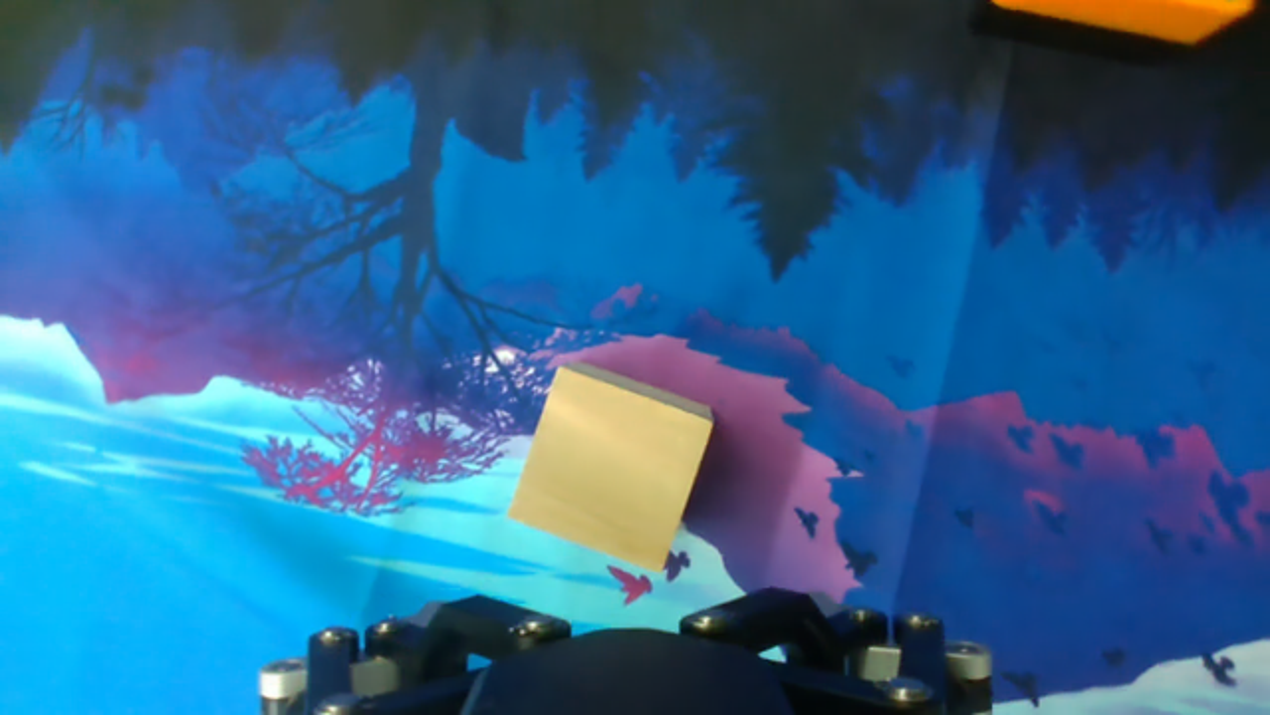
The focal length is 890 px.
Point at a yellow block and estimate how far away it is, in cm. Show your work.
Pixel: (624, 433)
Edges: (535, 438), (689, 491)
Span in the image = sqrt((689 - 535)^2 + (491 - 438)^2) = 163 px
Physical span: about 5.8 cm
Distance = focal length * physical span / span in the image = 890 * 5.8 / 163 = 31.7 cm
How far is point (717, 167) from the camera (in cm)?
37.6
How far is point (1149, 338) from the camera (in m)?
0.37
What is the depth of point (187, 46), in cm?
39.0
